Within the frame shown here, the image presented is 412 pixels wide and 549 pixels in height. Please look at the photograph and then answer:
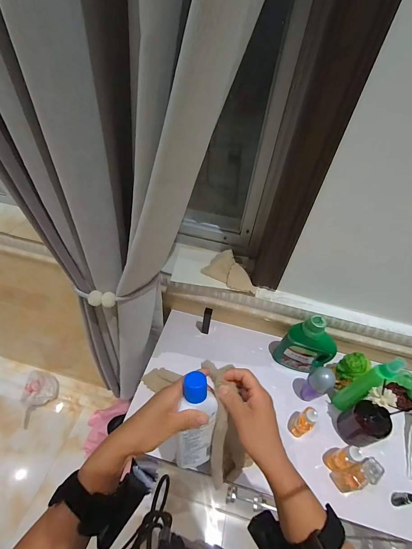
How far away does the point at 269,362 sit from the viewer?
63.2 centimetres

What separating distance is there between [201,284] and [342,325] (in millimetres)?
347

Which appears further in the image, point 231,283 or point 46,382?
point 46,382

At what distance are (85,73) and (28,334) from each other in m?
1.764

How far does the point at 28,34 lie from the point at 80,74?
47mm

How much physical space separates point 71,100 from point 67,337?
152.1cm

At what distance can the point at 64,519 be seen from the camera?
276mm

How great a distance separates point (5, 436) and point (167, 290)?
51.26 inches

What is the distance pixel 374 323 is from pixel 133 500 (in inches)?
22.61

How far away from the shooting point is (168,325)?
2.240 feet

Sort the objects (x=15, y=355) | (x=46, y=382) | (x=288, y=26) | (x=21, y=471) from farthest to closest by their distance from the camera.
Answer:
(x=15, y=355) > (x=46, y=382) > (x=21, y=471) > (x=288, y=26)

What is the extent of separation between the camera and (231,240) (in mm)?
676

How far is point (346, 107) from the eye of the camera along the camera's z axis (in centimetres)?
35.0

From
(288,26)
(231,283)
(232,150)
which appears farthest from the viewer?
(231,283)

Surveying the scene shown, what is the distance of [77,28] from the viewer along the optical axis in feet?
0.777

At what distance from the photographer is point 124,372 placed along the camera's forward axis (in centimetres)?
65.1

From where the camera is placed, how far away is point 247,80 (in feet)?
1.484

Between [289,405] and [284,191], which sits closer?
[284,191]

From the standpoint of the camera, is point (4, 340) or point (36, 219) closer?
point (36, 219)

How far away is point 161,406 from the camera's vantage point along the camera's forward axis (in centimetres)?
33.5

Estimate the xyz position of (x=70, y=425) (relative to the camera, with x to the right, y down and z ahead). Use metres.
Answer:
(-0.709, 0.789, 1.343)

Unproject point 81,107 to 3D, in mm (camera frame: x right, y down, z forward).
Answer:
(-132, -177, 272)

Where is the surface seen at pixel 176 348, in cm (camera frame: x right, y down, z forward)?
(-7.5, 18.5, 64.6)
